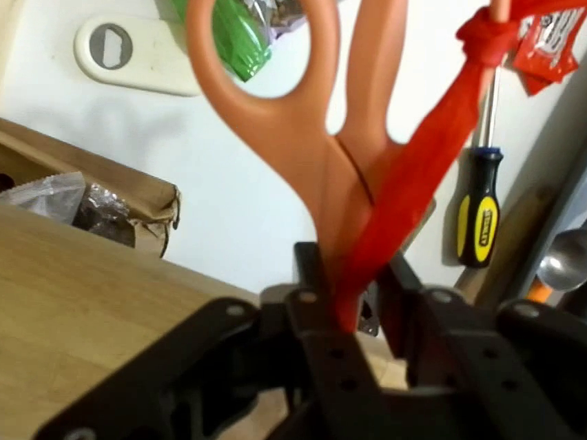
Q1. Estimate the distance that separates the counter @ <12, 284> and the red strip @ <426, 153>. A rough figure will do. Tell me briefly.
A1. Around 168 millimetres.

Q2. How long would a straight line from the spot at pixel <407, 340> to the open drawer @ <233, 194> be? A rough figure will do. Tell me briefly.
A2. It's about 274 millimetres.

Q3. How far is the peach scissors @ <299, 149> from where the picture was taken? A rough figure will do. Tell me briefly.
A3. That's 142 millimetres.

Q4. Please determine whether the open drawer @ <233, 194> is closer to the camera than the red strip @ <426, 153>. Write 1 for yes and 0 for no.
A4. 0

Q5. Find the depth of the cardboard box @ <33, 149>. A rough figure will do. Tell me briefly.
A5. Its depth is about 347 millimetres.

Q6. Is the spot at pixel <462, 113> nearer to the point the photo was taken from than the spot at pixel <441, 399>? Write 1 for yes and 0 for no.
A6. 0

